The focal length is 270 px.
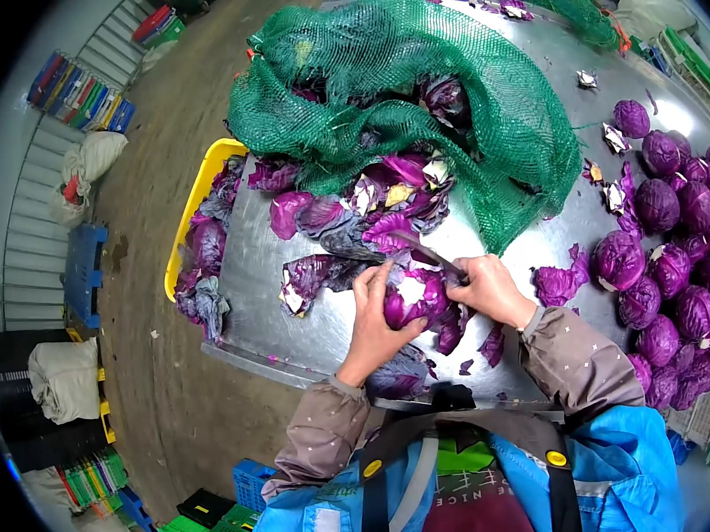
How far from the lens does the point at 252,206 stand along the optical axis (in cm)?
50.4

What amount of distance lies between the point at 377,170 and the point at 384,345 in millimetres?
272

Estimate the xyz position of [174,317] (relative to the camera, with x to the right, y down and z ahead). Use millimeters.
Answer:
(-1152, 317, 1428)

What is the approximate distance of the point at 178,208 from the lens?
1497 mm

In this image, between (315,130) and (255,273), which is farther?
(255,273)

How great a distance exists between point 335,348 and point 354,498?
0.274m

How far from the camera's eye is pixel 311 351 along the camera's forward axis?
45.7cm

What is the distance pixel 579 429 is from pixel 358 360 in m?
0.290

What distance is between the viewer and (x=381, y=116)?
0.378m

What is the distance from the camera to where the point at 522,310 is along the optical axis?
0.265 metres

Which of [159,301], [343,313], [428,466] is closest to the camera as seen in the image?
[428,466]

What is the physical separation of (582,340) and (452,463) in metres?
0.182

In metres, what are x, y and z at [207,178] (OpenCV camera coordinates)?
(-0.517, -0.304, 0.817)

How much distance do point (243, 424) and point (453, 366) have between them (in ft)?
4.765

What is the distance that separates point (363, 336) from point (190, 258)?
598 millimetres

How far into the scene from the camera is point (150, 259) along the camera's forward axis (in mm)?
1510

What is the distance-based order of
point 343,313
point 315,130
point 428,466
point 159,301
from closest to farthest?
point 428,466 → point 315,130 → point 343,313 → point 159,301

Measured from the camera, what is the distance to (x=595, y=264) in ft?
1.095

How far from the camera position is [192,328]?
4.461 feet

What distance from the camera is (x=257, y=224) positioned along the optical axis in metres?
0.495

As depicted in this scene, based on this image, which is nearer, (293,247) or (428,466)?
(428,466)

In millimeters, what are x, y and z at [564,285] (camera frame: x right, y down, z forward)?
(353, 32, 360)
